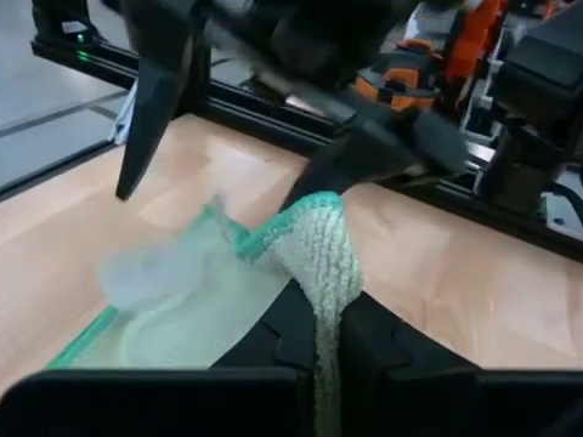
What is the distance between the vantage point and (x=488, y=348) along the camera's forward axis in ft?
0.853

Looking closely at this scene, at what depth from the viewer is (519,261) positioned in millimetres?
338

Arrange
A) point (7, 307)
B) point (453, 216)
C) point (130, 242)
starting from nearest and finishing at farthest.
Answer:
point (7, 307)
point (130, 242)
point (453, 216)

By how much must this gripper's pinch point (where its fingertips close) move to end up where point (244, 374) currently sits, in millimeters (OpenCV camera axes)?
(-11, -5, -75)

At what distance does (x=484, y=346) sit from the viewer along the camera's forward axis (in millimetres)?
261

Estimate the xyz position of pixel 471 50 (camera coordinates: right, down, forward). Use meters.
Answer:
(0.929, -0.869, 2.055)

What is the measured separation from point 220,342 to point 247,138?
0.277 m

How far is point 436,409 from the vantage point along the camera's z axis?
43mm

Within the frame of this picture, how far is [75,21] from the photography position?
523 mm

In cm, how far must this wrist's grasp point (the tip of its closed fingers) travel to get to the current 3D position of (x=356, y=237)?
22.8

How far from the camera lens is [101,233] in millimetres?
290

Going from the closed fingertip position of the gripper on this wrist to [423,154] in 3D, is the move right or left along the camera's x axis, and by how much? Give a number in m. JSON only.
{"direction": "right", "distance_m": 0.050}

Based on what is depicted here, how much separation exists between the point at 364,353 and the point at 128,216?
0.284m

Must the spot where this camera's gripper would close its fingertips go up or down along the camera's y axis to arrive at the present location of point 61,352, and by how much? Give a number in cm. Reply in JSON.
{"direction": "down", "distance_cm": 5.6}

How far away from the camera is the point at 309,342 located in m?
0.066

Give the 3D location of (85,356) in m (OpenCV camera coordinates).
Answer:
(-0.114, 0.076, 0.212)

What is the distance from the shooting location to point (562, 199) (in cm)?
36.6

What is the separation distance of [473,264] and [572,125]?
12.6 cm

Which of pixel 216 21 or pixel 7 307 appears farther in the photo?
pixel 7 307

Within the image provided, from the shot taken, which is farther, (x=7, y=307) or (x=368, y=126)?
(x=7, y=307)

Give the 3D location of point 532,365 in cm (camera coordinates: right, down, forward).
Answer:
(15.4, 9.5, 25.5)

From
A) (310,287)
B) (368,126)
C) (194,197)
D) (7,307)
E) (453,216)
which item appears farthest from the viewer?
(453,216)

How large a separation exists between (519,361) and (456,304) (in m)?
0.052

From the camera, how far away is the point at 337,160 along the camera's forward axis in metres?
0.170

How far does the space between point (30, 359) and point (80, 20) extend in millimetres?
496

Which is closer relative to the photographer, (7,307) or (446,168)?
(446,168)

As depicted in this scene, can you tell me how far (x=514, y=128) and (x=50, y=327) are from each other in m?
0.371
